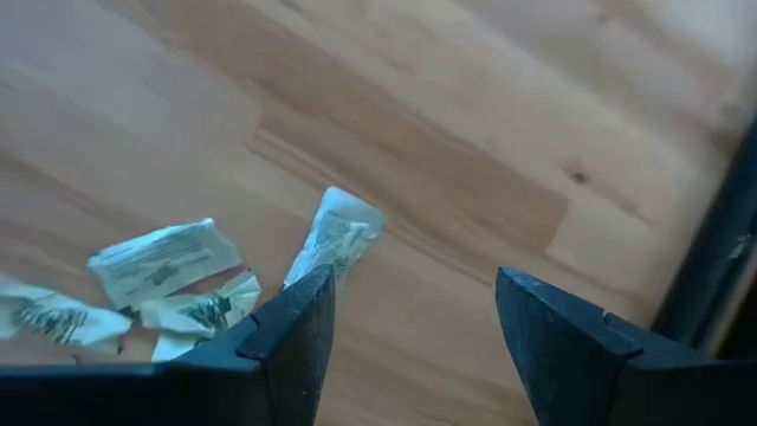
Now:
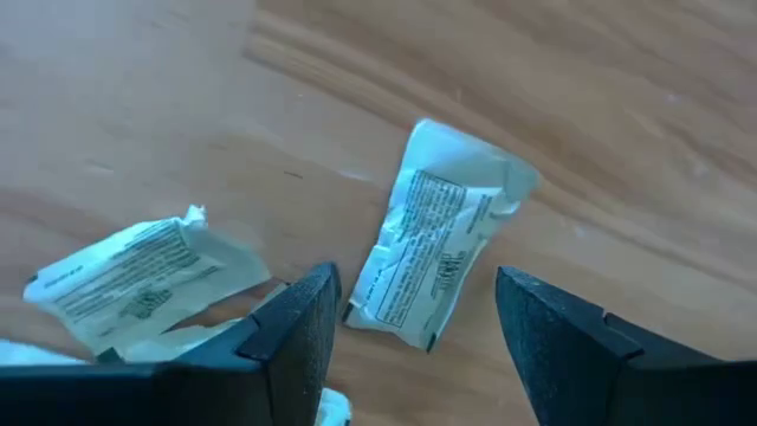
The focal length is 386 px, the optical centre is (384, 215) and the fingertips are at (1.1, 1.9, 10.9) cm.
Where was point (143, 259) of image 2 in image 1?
[170, 245]
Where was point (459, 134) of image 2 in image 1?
[349, 195]
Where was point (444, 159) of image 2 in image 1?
[340, 206]
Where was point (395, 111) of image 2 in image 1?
[318, 181]
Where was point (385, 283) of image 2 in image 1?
[304, 271]
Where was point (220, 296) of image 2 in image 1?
[206, 275]
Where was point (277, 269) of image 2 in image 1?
[244, 260]
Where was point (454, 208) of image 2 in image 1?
[344, 232]
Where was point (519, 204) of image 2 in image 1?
[377, 233]
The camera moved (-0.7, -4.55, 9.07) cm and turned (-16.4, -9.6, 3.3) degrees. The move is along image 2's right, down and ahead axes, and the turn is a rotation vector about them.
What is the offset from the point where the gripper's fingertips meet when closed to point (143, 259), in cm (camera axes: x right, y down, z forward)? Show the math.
Match in image 1: (170, 245)
Lens distortion: small
Without the rotation = (170, 245) rotated by (16.4, 9.6, -3.3) degrees = (245, 145)
Disparity in y = 145 - 259 = -114 px
Pixels from centre = 145 - 215 = -70 px
Depth = (focal length * move down - pixels from centre * move ahead) / disparity = (386 * (-4.55) - (-70) * 9.07) / (-114) = (-1756.3 - (-634.9)) / (-114) = -1121.4 / (-114) = 9.8 cm
Right of the camera = (x - centre x) * depth / focal length = (143 - 384) * 9.8 / 386 = -6.1 cm
Down from the camera = (y - centre y) * depth / focal length = (259 - 215) * 9.8 / 386 = 1.1 cm
Offset = (right, down, depth) - fingertips = (-6.1, 1.1, 9.8) - (1.1, 1.9, 10.9) = (-7.2, -0.8, -1.1) cm
Between the fingers? no
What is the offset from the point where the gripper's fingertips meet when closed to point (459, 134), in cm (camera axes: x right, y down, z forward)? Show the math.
Match in image 1: (349, 195)
Lens distortion: small
Without the rotation = (349, 195) rotated by (16.4, 9.6, -3.3) degrees = (410, 80)
Disparity in y = 80 - 134 = -54 px
Pixels from centre = 80 - 215 = -135 px
Depth = (focal length * move down - pixels from centre * move ahead) / disparity = (386 * (-4.55) - (-135) * 9.07) / (-54) = (-1756.3 - (-1224.45)) / (-54) = -531.85 / (-54) = 9.8 cm
Right of the camera = (x - centre x) * depth / focal length = (459 - 384) * 9.8 / 386 = 1.9 cm
Down from the camera = (y - centre y) * depth / focal length = (134 - 215) * 9.8 / 386 = -2.1 cm
Offset = (right, down, depth) - fingertips = (1.9, -2.1, 9.8) - (1.1, 1.9, 10.9) = (0.8, -4.0, -1.1) cm
Between the fingers? no
